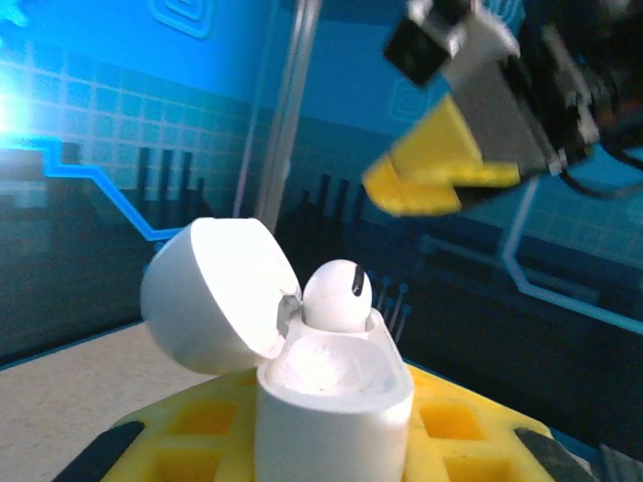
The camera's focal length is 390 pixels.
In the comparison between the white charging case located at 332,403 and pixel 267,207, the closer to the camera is the white charging case located at 332,403.
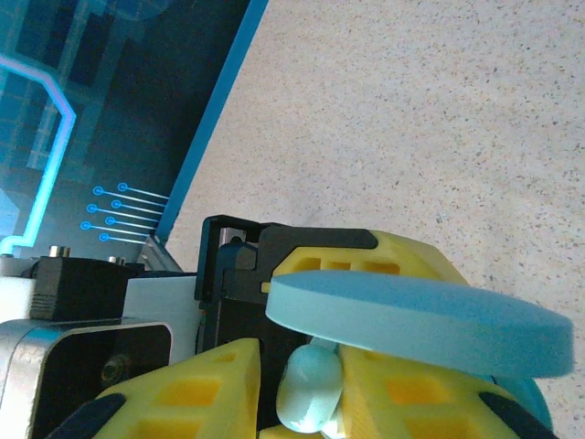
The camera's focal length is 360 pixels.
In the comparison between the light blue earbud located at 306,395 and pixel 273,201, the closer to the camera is the light blue earbud located at 306,395.
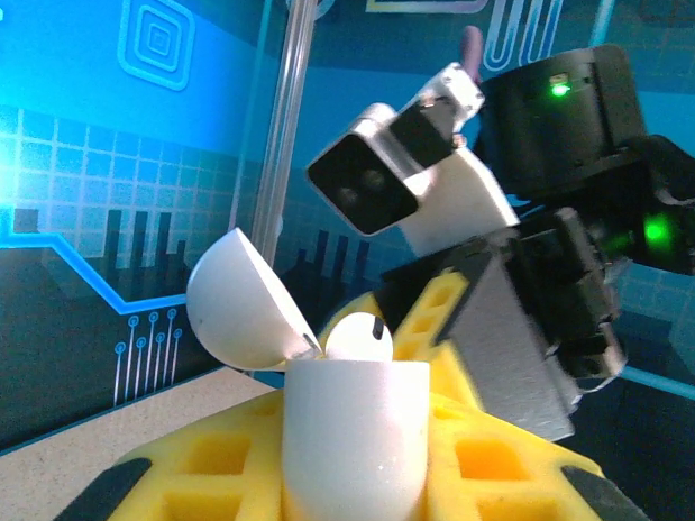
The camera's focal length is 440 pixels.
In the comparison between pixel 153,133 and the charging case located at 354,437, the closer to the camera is the charging case located at 354,437.
